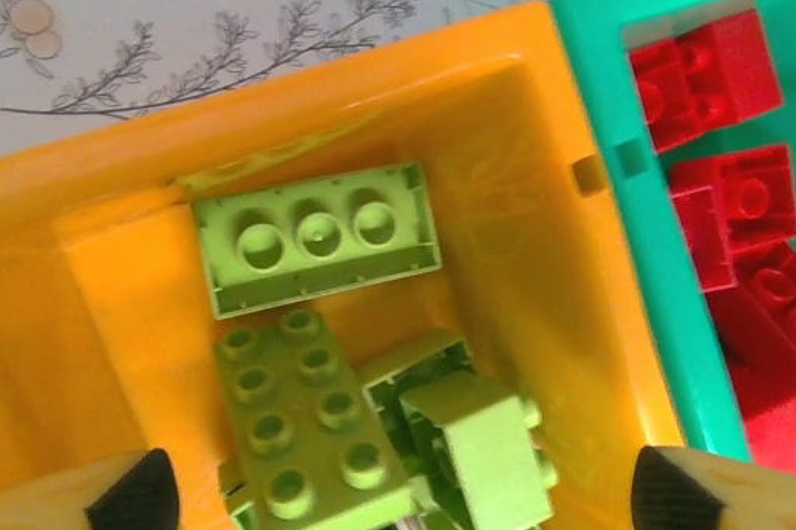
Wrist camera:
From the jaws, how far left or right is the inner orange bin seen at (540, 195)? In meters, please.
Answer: right 0.028
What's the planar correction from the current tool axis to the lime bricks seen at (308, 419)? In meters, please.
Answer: left 0.021, down 0.022
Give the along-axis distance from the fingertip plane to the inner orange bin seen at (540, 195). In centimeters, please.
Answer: 4.5
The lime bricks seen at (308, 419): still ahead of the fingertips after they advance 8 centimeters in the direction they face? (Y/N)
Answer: N
